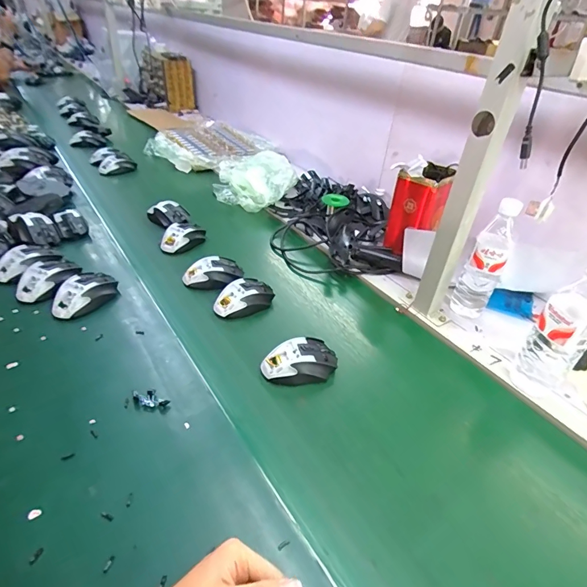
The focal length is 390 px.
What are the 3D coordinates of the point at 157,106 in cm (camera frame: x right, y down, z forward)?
(-65.3, -89.5, 185.3)

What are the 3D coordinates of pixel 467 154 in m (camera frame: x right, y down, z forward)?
(0.258, -0.205, 0.571)

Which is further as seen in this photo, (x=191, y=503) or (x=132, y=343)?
(x=132, y=343)

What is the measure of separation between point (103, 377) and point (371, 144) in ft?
4.727

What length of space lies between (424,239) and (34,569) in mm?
736

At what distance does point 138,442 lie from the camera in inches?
19.06

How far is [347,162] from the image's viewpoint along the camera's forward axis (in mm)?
1733

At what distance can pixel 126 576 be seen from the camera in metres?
0.369

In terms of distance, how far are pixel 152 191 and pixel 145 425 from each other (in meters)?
0.967

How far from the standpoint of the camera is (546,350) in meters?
0.560

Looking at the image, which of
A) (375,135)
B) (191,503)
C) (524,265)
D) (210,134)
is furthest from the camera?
(375,135)

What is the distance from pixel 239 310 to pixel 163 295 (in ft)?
0.548

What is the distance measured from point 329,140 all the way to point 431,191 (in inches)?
45.58

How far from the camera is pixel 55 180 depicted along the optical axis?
0.978 meters

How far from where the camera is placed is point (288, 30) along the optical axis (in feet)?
3.702

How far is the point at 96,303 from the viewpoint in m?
0.663

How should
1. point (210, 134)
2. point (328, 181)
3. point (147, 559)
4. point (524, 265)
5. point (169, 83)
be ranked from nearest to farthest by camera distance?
point (147, 559), point (524, 265), point (328, 181), point (210, 134), point (169, 83)

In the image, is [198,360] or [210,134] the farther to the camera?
[210,134]

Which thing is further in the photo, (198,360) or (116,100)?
(116,100)

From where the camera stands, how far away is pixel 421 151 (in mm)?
953

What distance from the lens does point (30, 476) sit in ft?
1.415

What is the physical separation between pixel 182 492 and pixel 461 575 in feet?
1.021

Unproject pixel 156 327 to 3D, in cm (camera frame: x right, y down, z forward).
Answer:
(-23.0, 5.7, 64.8)
